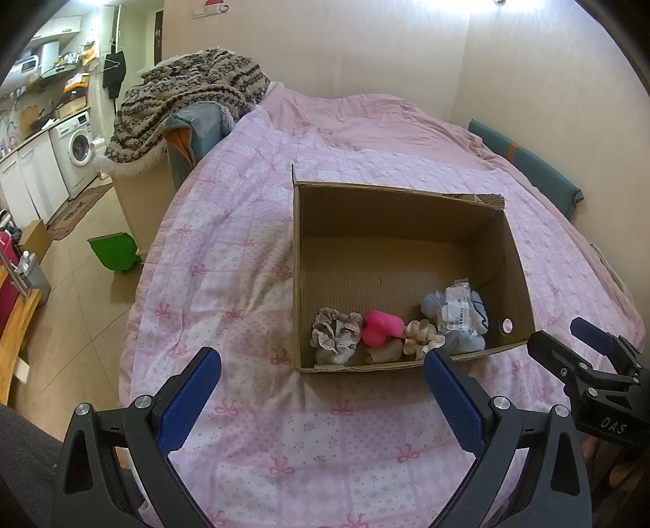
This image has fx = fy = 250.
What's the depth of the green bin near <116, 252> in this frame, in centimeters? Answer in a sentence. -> Along the camera's viewing axis, the green bin near <116, 252> is 81.5 cm out.
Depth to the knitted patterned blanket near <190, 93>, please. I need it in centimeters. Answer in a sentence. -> The knitted patterned blanket near <190, 93> lies at roughly 48.7 cm from the camera.
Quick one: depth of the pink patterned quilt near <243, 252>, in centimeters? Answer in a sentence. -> The pink patterned quilt near <243, 252> is at a depth of 37.6 cm.
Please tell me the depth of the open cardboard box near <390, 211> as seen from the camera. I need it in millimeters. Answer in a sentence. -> The distance between the lens and the open cardboard box near <390, 211> is 294 mm.
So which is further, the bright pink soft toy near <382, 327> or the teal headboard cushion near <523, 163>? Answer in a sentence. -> Between the bright pink soft toy near <382, 327> and the teal headboard cushion near <523, 163>, the one lying at greater depth is the teal headboard cushion.
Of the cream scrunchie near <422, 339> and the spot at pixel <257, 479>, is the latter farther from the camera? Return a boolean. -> False
